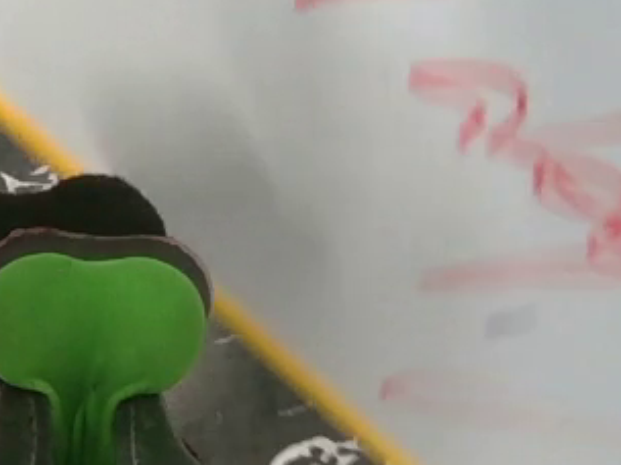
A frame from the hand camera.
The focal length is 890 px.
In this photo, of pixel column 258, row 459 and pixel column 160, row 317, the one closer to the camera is pixel column 160, row 317.
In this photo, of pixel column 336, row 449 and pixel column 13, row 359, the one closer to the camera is pixel column 13, row 359.
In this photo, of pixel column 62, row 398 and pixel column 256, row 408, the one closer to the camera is pixel column 62, row 398.
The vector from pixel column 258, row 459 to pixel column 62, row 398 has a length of 17 centimeters.
